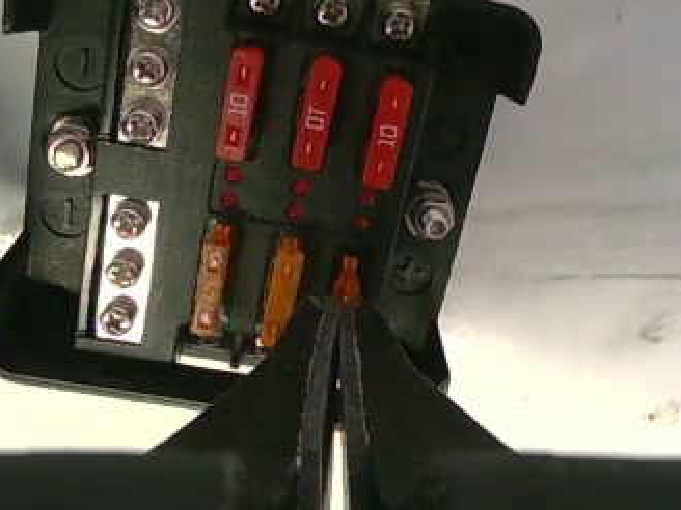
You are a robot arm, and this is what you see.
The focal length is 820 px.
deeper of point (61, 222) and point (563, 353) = point (563, 353)
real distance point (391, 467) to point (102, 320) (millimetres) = 97
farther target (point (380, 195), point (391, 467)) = point (380, 195)
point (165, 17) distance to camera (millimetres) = 138
